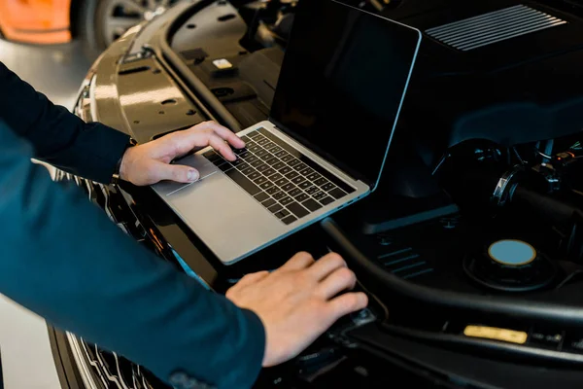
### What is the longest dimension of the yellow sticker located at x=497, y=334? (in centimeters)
7

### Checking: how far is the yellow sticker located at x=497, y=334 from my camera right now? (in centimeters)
107

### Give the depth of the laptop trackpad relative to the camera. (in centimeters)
141

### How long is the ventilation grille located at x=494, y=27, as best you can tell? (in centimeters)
20

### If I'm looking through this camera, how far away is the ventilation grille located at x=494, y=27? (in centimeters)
148

